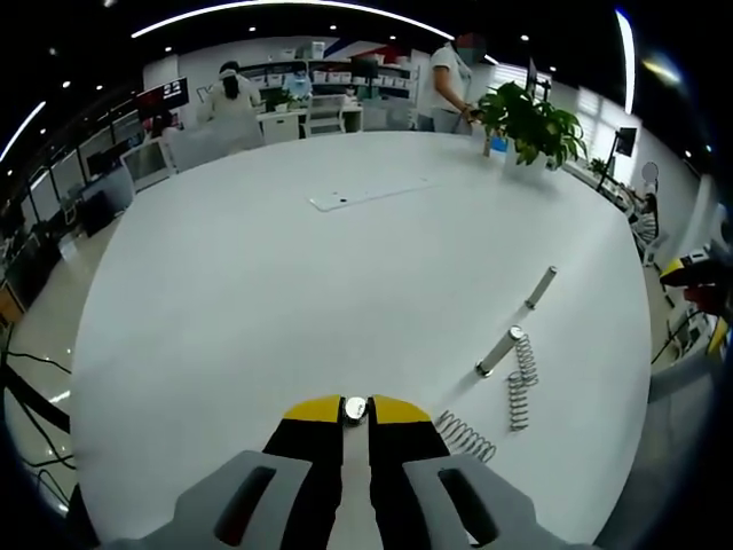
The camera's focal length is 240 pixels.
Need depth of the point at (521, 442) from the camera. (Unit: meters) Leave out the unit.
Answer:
0.132
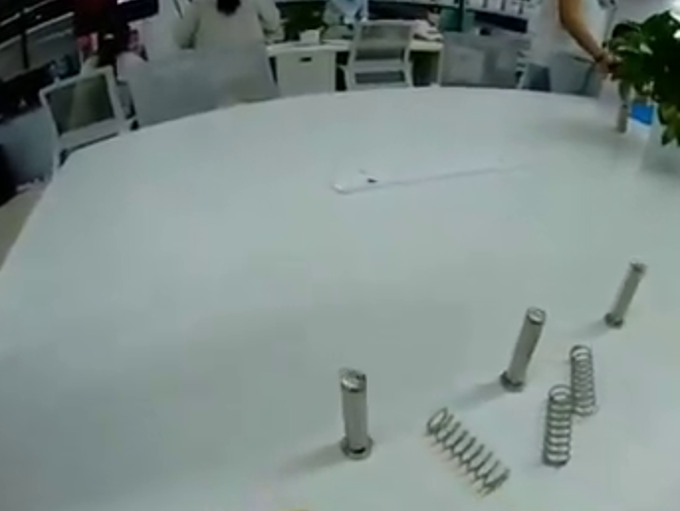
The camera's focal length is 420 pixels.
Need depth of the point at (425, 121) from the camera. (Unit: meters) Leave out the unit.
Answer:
0.766
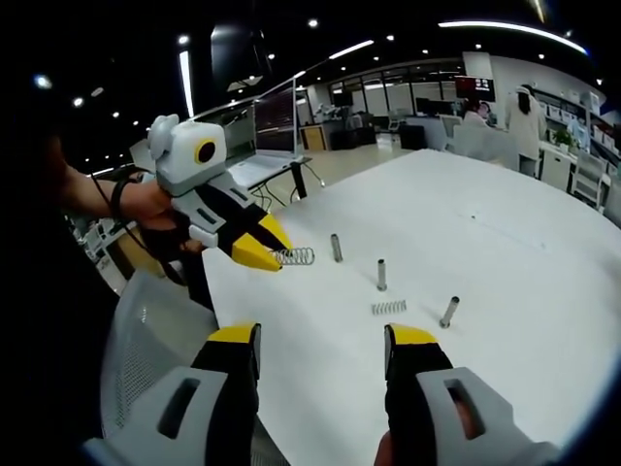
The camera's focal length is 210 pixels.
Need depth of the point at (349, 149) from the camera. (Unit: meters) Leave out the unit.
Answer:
4.642
